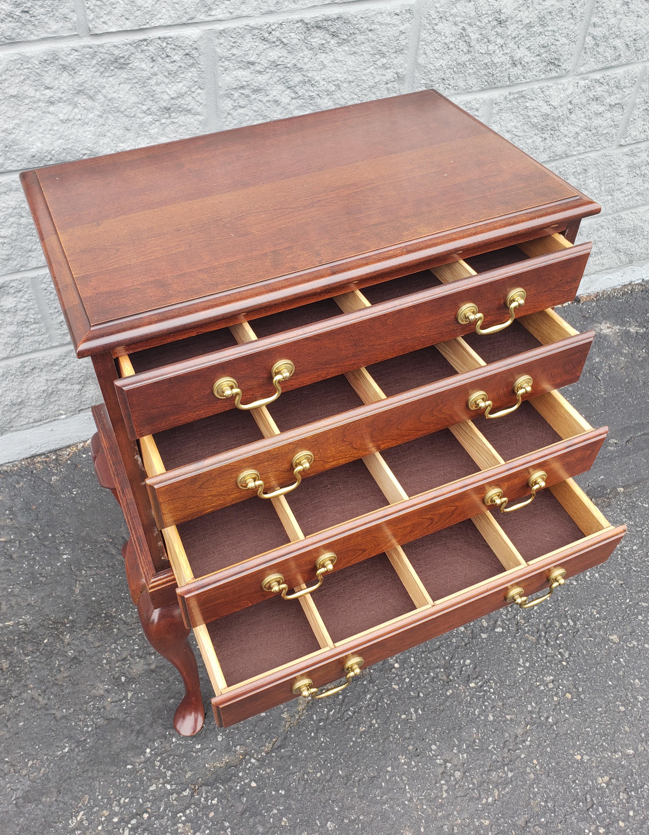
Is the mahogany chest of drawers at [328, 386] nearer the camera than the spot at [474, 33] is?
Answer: yes
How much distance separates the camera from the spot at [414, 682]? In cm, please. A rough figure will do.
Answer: 178
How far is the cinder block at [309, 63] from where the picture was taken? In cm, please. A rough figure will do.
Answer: 178
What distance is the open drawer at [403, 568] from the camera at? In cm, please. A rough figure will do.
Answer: 147
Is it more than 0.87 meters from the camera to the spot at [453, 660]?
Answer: yes
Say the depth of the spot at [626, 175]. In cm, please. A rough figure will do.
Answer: 233
